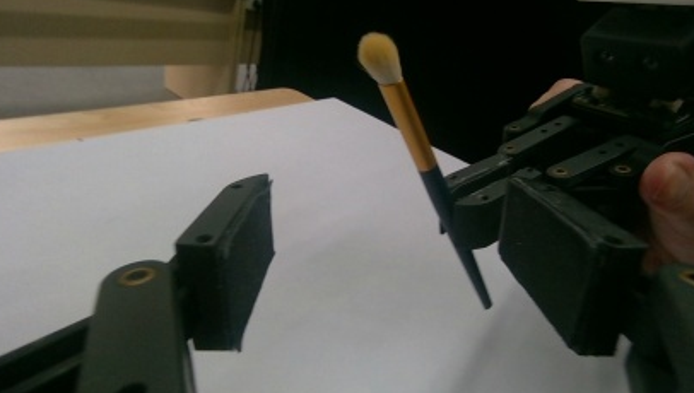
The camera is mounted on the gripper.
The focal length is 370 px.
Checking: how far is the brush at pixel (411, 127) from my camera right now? From where the picture was taken, the brush at pixel (411, 127) is about 0.119m away.
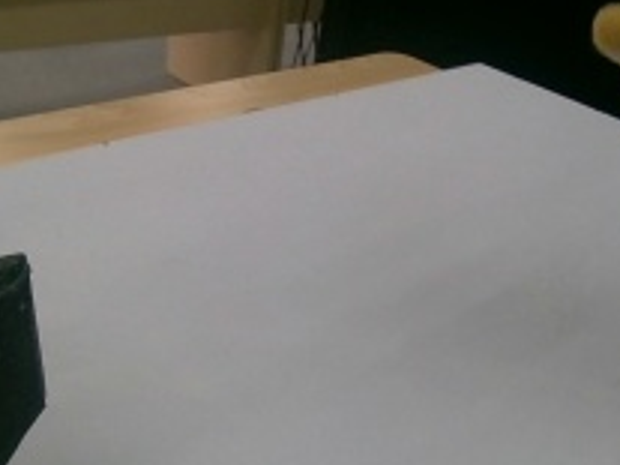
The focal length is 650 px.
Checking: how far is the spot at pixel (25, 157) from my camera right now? From where the picture was taken, the spot at pixel (25, 157) is about 0.409m away.
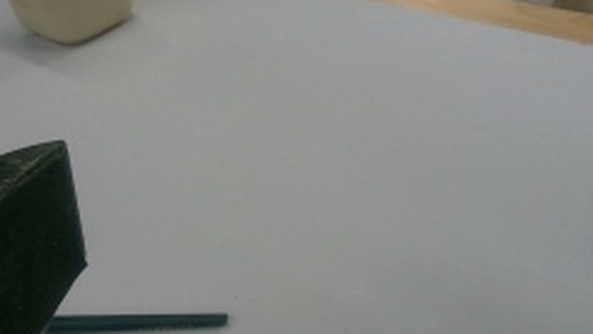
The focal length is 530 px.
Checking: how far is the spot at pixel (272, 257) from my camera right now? From where the picture was taken, the spot at pixel (272, 257) is about 0.249m away.
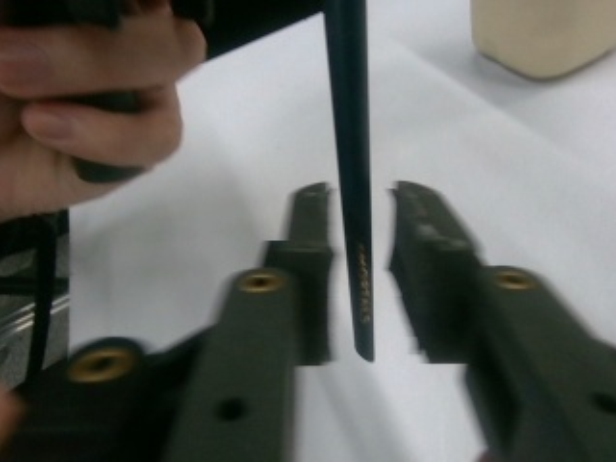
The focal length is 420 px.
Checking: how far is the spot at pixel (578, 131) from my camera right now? From where the picture was taken, the spot at pixel (578, 131) is about 0.217m away.
